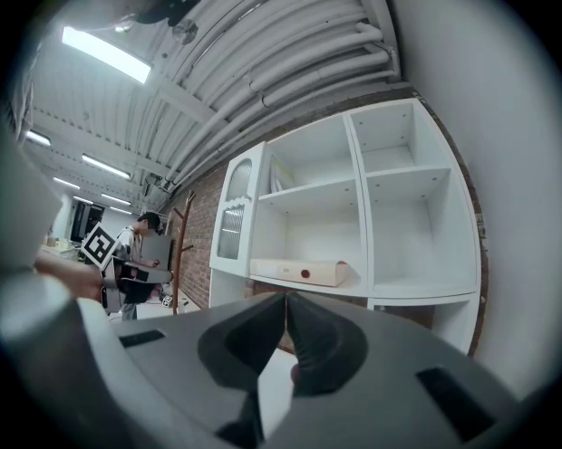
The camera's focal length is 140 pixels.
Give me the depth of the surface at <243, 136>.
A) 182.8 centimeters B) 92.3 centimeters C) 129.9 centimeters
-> C) 129.9 centimeters
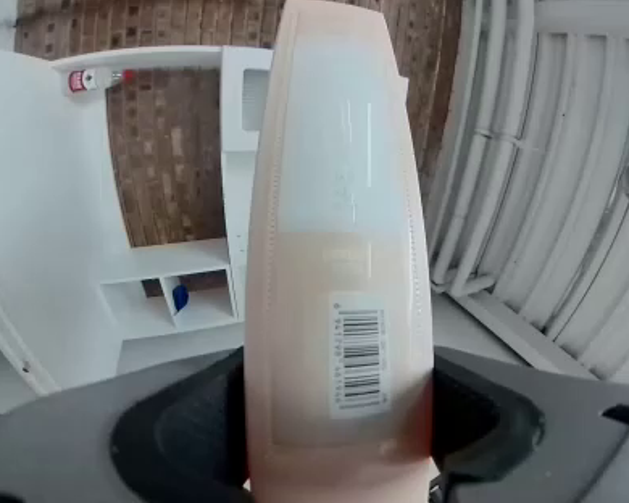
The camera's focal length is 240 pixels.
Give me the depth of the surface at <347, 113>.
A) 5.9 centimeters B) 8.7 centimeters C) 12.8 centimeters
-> B) 8.7 centimeters
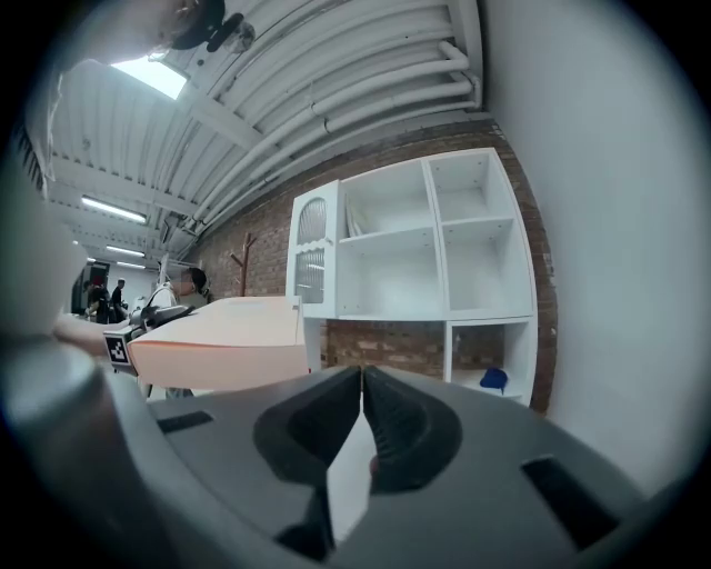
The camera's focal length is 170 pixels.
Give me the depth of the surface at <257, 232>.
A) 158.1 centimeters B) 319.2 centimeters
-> A) 158.1 centimeters
